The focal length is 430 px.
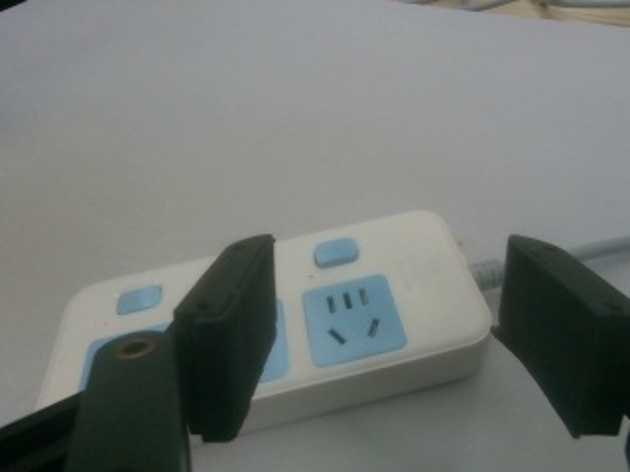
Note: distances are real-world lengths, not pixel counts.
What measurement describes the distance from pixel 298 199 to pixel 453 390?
0.448 ft

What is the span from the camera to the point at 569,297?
0.231 ft

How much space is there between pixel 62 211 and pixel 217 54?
20.1cm

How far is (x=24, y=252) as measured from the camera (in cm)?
26.0

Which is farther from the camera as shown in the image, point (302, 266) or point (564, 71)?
point (564, 71)

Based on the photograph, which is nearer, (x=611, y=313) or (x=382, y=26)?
(x=611, y=313)

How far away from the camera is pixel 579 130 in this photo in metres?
0.255

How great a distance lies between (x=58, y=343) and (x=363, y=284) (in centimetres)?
12.3

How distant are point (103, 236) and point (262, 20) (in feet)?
0.938

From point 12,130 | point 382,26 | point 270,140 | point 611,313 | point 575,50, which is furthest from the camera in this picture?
point 382,26

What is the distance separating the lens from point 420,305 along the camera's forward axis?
158mm

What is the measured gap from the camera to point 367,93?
0.318 meters

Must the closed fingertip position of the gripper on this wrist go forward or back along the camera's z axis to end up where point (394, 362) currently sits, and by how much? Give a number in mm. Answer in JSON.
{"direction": "forward", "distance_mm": 35}

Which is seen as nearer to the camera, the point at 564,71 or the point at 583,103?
the point at 583,103

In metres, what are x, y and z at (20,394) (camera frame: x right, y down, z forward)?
(-0.128, 0.070, 0.198)

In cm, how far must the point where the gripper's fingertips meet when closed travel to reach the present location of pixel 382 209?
13.0

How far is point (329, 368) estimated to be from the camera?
14.8 cm

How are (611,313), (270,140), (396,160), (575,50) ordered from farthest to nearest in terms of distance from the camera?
(575,50) → (270,140) → (396,160) → (611,313)

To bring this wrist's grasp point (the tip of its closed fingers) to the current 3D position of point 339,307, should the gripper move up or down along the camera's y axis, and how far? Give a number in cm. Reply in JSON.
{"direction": "down", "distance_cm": 2.1}

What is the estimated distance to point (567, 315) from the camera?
7.1cm

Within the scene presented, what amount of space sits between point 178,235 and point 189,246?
0.013 m

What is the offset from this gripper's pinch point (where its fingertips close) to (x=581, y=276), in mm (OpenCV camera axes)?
(30, 1, -37)

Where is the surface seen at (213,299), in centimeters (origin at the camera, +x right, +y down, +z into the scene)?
(-1.7, 1.1, 7.5)

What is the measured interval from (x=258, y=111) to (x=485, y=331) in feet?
0.785

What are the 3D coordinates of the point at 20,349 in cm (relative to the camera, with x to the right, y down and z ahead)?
(-13.9, 5.4, 21.5)

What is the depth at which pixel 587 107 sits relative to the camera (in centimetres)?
27.0

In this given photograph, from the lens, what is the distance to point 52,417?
0.068 m
